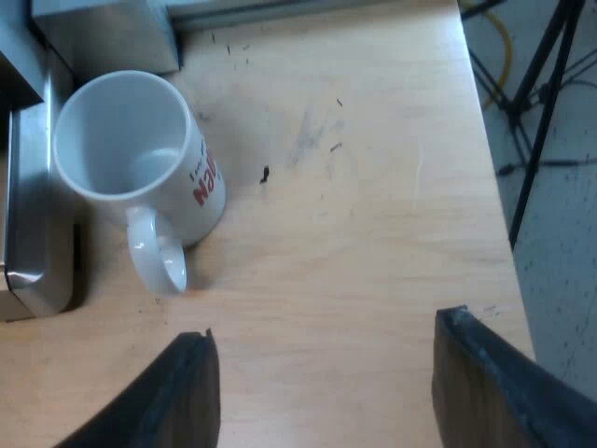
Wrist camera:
Judging by depth only, is the slotted drip tray at (x=37, y=233) nearer to the viewer than the spot at pixel (x=397, y=39)? yes
Judging by depth only, is the spot at pixel (x=521, y=154) nearer to the viewer than the spot at pixel (x=48, y=72)? no
Judging by depth only, is the pale wooden table at (x=373, y=187) nearer to the viewer than the spot at pixel (x=157, y=206)? no
Tell me the distance from the camera to the spot at pixel (x=58, y=23). A rough figure will do. Answer in a sentence. Seen from the camera, the spot at pixel (x=58, y=23) lies at a depth of 38 centimetres.
